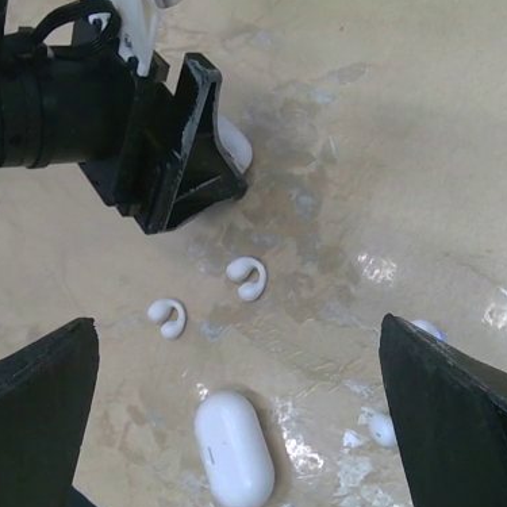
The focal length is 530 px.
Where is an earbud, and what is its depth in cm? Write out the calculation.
Pixel: (241, 268)
Edge pixels: (238, 258), (259, 294)
Apparent span = √((259 - 238)² + (294 - 258)²) = 42 px
Physical span ≈ 2.6 cm
Depth = focal length × physical span / apparent span = 530 × 2.6 / 42 = 32.8 cm
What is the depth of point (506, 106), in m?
0.29
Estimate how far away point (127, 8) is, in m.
0.23
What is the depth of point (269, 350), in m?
0.32
